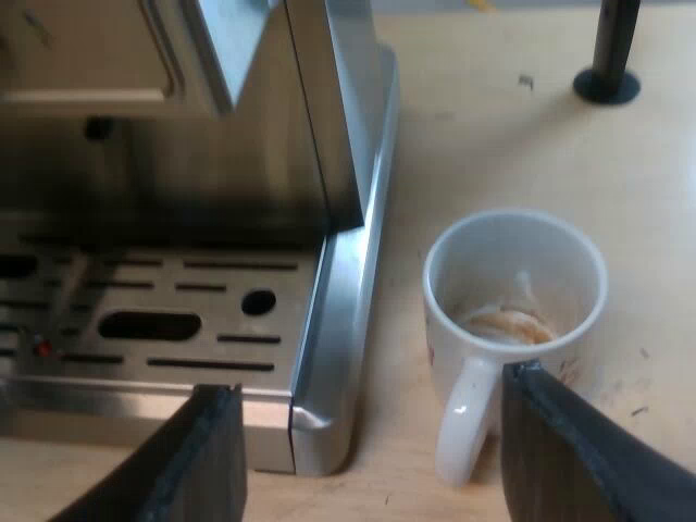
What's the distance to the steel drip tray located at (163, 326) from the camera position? approximately 14.1 in
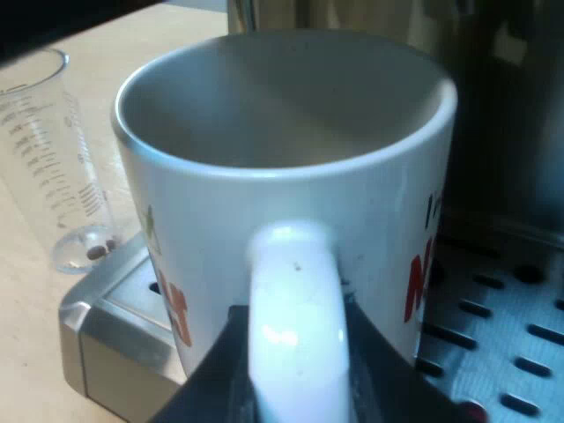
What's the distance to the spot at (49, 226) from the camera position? approximately 11.5 in
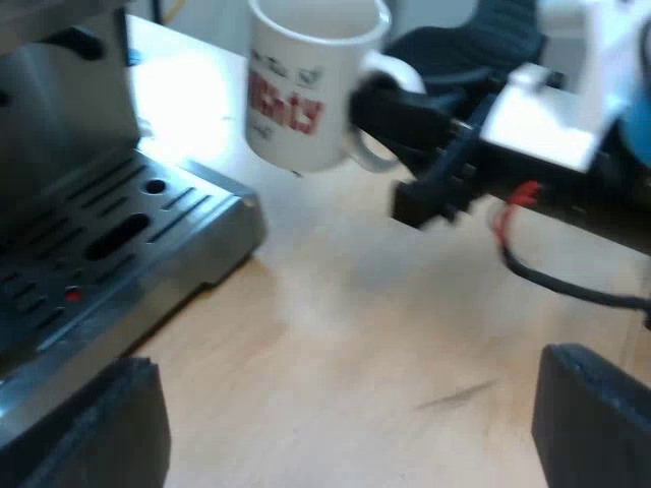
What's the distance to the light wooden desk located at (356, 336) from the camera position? approximately 18.1 in
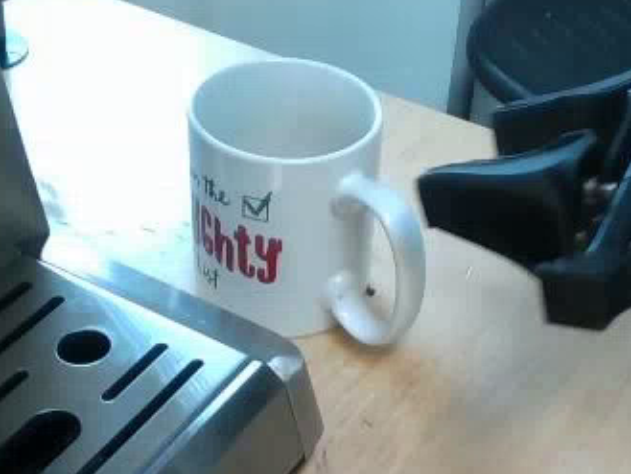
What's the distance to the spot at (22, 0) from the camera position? approximately 29.9 in
